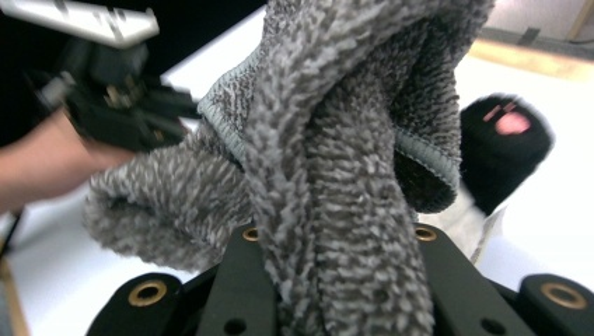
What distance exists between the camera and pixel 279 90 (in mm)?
62

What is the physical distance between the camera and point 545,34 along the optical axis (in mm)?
1289

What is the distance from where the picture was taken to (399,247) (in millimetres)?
61

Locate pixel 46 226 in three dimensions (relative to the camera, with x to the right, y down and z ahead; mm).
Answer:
(-284, 65, 344)

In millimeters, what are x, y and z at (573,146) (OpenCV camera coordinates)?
(237, -19, 257)

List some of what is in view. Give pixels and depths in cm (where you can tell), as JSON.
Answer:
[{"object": "grey cloth", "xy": [336, 174], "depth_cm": 6.4}, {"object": "panda", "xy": [505, 147]}]

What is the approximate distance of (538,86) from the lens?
12.06 inches

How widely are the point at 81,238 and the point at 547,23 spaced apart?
179.3 cm

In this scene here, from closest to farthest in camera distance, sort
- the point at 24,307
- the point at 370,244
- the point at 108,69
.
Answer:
the point at 370,244
the point at 108,69
the point at 24,307

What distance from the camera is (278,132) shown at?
2.44 inches

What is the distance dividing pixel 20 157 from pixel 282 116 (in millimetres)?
279

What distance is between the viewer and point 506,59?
0.36m

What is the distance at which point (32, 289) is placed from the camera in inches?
11.63

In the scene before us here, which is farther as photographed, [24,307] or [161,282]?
[24,307]

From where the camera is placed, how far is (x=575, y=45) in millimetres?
1210

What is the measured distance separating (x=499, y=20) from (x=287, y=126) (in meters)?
1.79

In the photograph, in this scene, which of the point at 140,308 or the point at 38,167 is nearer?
the point at 140,308

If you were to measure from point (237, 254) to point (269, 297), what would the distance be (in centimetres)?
1.7
